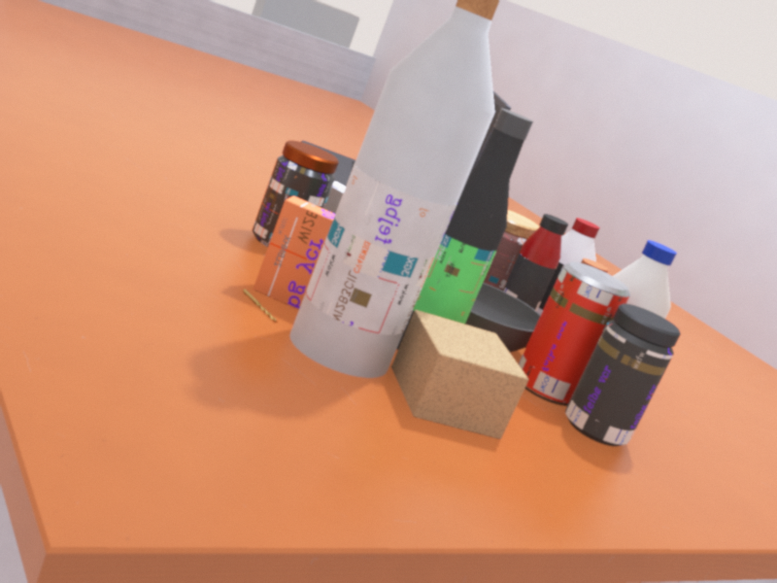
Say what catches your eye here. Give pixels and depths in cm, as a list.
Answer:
- bottle (537,261): 109.7 cm

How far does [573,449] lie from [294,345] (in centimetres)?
24.9

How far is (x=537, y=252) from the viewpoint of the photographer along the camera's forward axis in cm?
109.5

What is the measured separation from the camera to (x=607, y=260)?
1704 millimetres

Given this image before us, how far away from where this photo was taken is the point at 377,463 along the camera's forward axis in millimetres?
674

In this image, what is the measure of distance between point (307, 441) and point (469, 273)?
0.266 meters

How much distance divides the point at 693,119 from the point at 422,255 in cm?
97.5

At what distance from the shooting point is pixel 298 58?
7.639 ft

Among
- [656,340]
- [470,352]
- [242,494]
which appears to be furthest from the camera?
[656,340]

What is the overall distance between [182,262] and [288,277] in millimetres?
98

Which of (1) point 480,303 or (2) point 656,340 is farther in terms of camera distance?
(1) point 480,303

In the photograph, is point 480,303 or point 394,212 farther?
point 480,303

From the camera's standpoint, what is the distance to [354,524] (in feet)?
1.936

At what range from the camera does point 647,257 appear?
0.939 meters

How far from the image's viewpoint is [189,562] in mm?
510

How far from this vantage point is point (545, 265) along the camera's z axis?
1099 mm

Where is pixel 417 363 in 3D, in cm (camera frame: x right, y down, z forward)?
(2.3, 5.8, 79.4)

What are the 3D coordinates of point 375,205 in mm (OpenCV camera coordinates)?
(-10, -66, 761)
